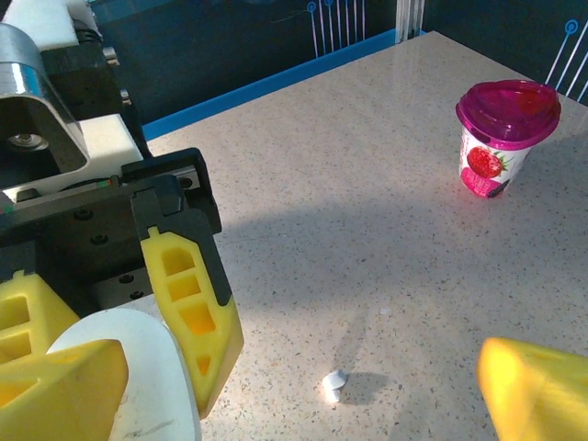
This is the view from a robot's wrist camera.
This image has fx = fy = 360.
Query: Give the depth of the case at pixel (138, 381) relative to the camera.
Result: 101 mm
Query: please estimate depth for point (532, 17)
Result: 530 mm
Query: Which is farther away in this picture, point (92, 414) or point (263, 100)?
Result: point (263, 100)
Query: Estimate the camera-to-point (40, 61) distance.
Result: 95 mm
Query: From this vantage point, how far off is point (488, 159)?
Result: 381 mm
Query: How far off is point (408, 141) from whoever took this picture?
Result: 516 mm
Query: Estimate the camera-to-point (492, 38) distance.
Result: 603 mm
